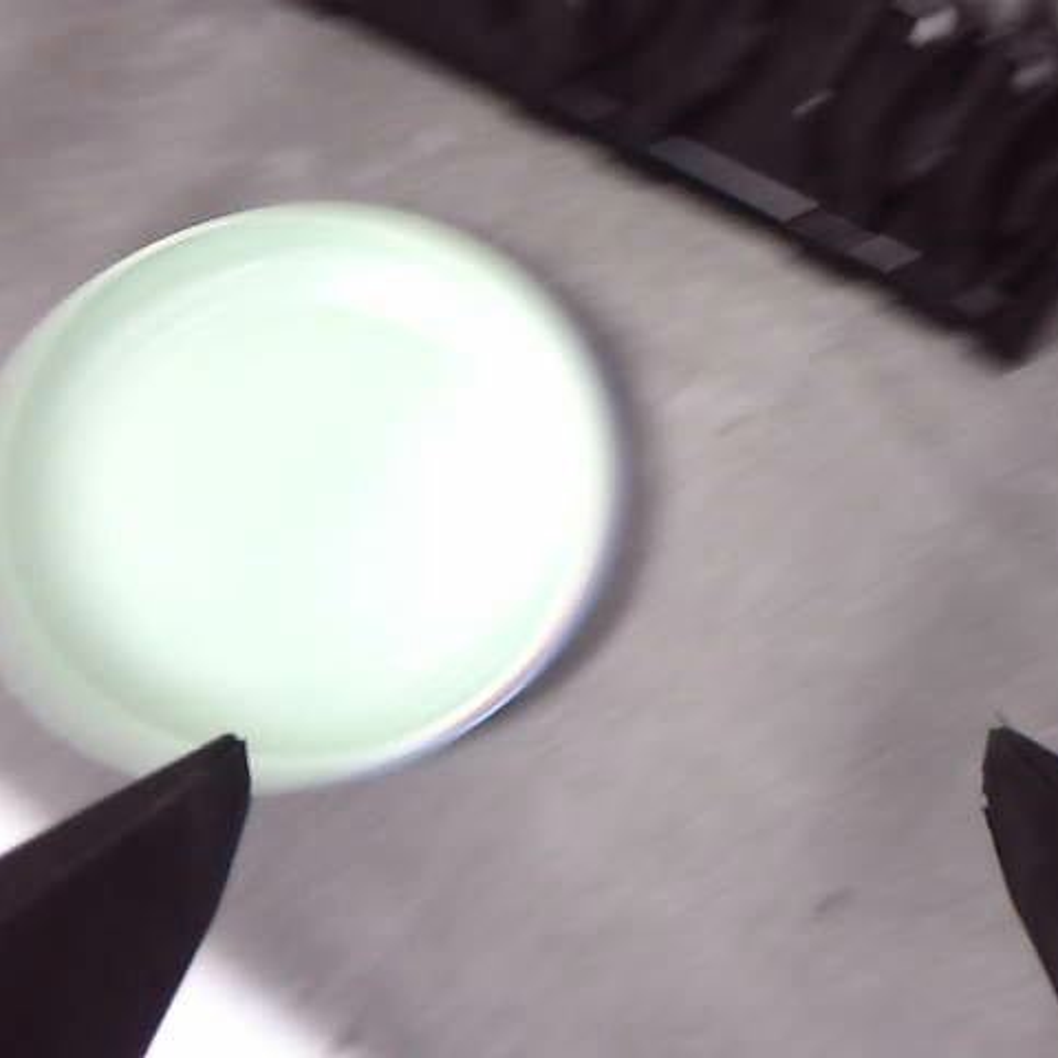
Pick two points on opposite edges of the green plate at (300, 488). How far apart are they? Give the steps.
Physical size ≈ 21.2 cm
Edges: (158, 240), (418, 759)
Apparent size = √((418 - 158)² + (759 - 240)²) = 580 px
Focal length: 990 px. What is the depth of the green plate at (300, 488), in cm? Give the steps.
Depth = focal length × physical size / apparent size = 990 × 21.2 / 580 = 36.2 cm
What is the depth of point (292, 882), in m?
0.328
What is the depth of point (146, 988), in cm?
10.1
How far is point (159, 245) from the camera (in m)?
0.364
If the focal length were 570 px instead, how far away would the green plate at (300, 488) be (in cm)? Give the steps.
Depth = focal length × physical size / apparent size = 570 × 21.2 / 580 = 20.8 cm
